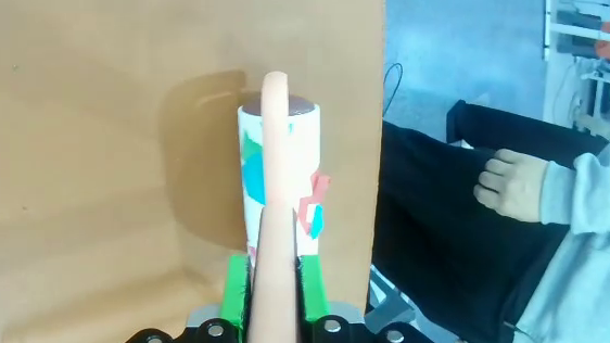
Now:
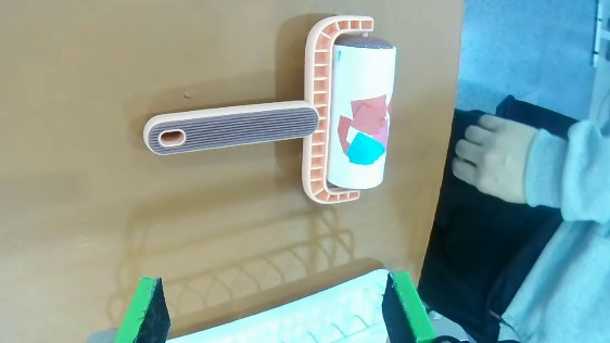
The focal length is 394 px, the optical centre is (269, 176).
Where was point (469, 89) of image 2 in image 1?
[416, 99]
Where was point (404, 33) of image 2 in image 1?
[304, 83]
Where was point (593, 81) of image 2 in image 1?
[545, 75]
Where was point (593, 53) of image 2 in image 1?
[543, 47]
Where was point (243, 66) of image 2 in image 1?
[89, 162]
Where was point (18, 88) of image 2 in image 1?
out of view
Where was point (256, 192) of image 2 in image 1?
[136, 298]
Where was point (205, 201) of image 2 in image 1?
[77, 314]
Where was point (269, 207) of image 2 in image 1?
[156, 311]
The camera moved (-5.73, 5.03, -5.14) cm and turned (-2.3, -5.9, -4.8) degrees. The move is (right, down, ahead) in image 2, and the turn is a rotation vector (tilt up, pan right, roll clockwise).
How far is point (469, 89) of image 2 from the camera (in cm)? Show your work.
In image 1: (416, 99)
Lens distortion: too large to triangulate
Depth ≈ 155.6 cm
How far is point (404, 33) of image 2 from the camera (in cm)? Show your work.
In image 1: (304, 83)
Lens distortion: too large to triangulate
Depth ≈ 29.8 cm
